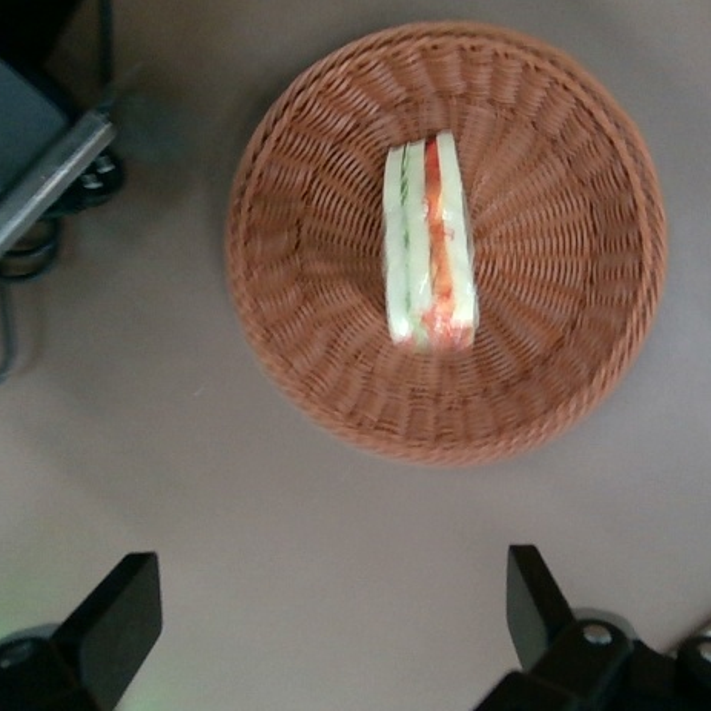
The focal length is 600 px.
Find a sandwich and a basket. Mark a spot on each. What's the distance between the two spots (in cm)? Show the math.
Sandwich: at (432, 244), depth ~ 36.8 cm
Basket: at (572, 174), depth ~ 42.5 cm
Difference across the image ~ 11.8 cm
Depth difference = 42.5 - 36.8 = 5.7 cm
Total distance = sqrt(difference across the image**2 + depth difference**2) = sqrt(11.8**2 + 5.7**2) = 13.1 cm
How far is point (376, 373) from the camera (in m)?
0.465
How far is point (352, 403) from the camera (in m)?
0.452
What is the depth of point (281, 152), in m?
0.402
